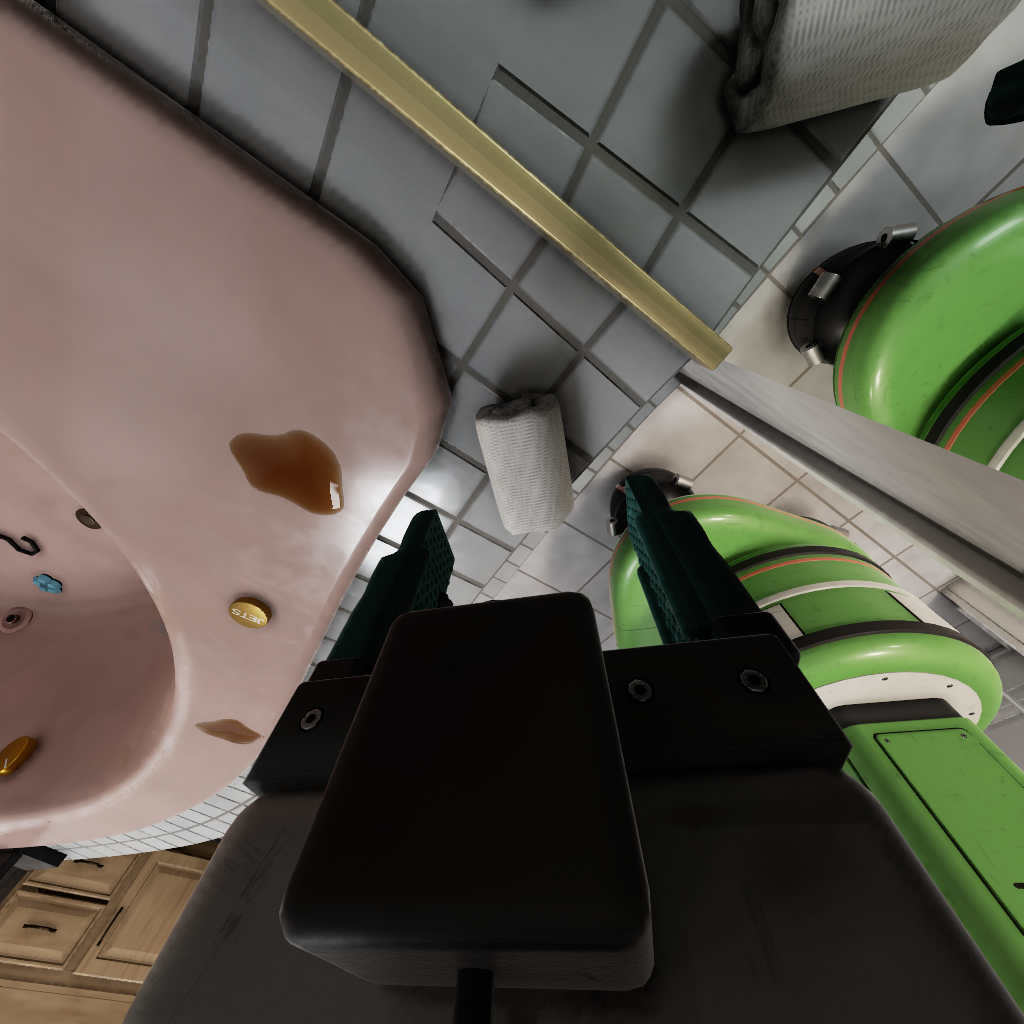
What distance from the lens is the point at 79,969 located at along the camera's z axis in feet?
5.630

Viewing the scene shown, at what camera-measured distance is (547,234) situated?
193 millimetres

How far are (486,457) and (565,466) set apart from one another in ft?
0.180

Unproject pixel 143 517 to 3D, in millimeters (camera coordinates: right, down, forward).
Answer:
(-301, 4, 304)

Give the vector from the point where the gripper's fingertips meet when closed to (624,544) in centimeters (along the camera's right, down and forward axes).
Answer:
(21.3, 6.0, 57.7)

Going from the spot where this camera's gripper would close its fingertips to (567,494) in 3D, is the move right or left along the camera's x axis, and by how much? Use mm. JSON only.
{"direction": "right", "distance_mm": 30}

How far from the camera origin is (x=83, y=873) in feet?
6.228

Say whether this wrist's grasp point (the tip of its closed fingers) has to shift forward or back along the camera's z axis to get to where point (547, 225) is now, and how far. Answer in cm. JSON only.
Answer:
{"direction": "forward", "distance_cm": 3.3}

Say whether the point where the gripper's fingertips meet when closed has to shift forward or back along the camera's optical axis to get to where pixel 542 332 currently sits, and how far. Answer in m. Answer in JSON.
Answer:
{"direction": "forward", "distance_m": 0.084}

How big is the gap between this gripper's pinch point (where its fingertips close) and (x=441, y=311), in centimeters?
16.3

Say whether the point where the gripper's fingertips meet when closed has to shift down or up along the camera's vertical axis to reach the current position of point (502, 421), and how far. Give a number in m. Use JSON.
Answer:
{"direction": "up", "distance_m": 0.058}

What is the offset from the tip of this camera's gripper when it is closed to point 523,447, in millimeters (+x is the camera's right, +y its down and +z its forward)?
(-2, -43, 70)

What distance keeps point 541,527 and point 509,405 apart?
85 mm

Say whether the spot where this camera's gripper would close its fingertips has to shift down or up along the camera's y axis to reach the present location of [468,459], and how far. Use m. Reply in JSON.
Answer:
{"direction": "up", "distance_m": 0.045}

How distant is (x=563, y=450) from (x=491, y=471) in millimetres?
50

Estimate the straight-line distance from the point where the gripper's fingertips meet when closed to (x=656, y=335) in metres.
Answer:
0.167

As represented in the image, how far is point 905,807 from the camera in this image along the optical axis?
0.420m

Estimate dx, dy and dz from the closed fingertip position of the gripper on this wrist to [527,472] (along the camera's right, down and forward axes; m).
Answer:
(0.001, -0.029, 0.078)

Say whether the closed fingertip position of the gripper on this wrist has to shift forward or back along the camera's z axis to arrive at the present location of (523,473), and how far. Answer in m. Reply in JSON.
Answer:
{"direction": "forward", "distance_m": 0.079}

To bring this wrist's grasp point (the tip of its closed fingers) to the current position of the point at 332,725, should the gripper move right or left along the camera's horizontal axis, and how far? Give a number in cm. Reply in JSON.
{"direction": "left", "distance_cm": 4.2}
